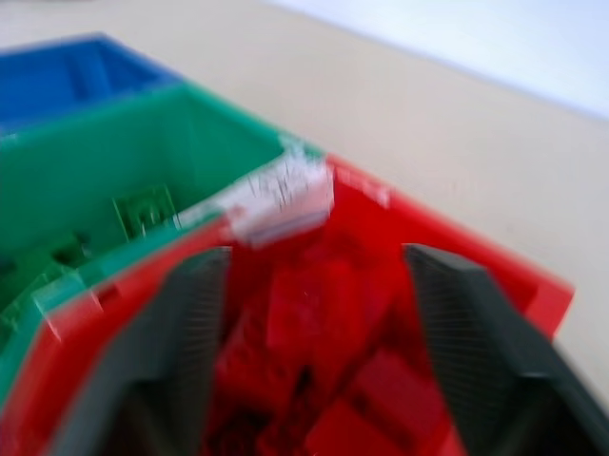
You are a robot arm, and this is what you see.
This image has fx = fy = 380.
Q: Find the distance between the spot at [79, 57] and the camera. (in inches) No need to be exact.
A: Approximately 12 inches.
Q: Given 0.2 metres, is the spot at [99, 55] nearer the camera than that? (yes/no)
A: no
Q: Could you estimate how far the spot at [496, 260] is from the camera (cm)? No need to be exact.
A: 14 centimetres from the camera.
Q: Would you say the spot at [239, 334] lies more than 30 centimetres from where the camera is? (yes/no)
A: no
